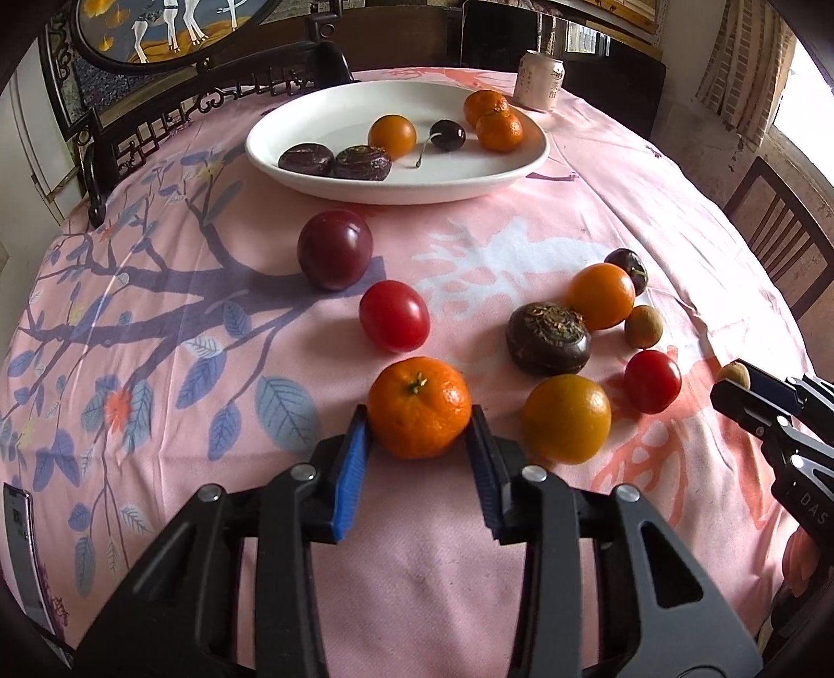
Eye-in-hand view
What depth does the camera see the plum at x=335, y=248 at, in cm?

14 cm

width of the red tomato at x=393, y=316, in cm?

3 cm

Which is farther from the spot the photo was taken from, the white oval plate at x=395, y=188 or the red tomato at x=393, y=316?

the white oval plate

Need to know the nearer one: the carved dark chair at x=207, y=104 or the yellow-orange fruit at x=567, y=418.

the yellow-orange fruit

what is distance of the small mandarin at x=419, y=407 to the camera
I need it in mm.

103 mm

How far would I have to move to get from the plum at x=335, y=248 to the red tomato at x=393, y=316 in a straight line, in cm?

5 cm

